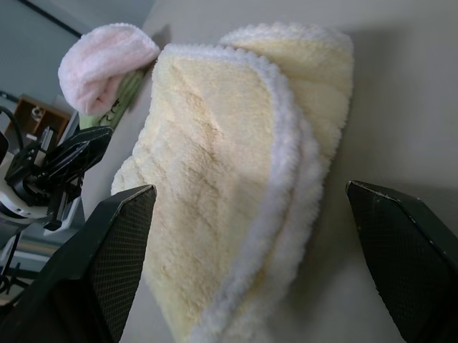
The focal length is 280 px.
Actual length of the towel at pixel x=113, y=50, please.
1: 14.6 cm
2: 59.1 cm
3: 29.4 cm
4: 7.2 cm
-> 1
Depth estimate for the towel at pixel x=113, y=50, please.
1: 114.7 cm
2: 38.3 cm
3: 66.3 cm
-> 2
